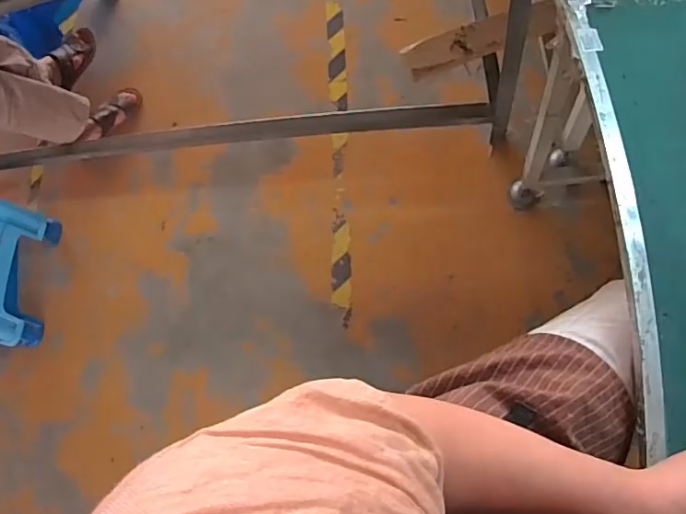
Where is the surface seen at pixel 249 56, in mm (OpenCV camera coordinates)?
(-258, -566, 1521)

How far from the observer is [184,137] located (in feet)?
4.45

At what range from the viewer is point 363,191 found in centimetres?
139.3

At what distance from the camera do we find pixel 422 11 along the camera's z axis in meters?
1.48

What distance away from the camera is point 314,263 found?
1.33 m

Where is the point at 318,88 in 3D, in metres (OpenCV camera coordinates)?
(-0.062, -0.448, 1.462)

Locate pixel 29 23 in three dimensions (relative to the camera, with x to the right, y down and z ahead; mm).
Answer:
(-955, -716, 1446)

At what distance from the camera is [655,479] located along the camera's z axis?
32.5cm

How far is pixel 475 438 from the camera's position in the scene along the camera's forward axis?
34.4 centimetres

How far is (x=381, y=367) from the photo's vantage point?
1231 mm

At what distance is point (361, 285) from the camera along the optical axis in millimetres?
1316

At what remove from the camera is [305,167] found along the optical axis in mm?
1430

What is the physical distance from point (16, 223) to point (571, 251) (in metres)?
1.38
